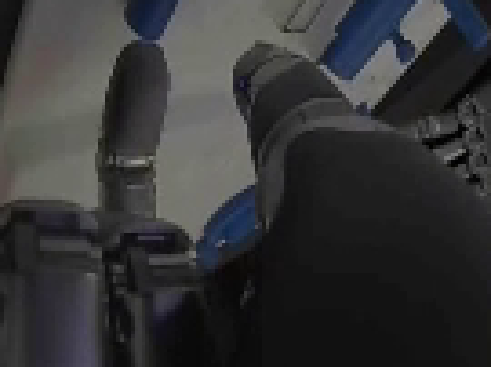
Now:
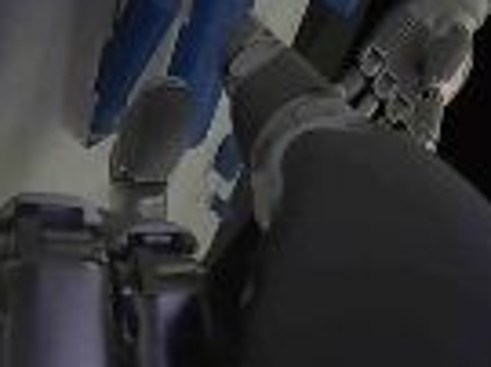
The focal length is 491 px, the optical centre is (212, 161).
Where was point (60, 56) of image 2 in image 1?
out of view
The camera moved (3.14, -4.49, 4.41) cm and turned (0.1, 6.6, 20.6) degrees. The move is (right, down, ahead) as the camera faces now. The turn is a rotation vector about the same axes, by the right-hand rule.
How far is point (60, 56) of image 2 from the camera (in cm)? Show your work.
Match in image 1: out of view, so can't triangulate
Depth ≈ 14.9 cm
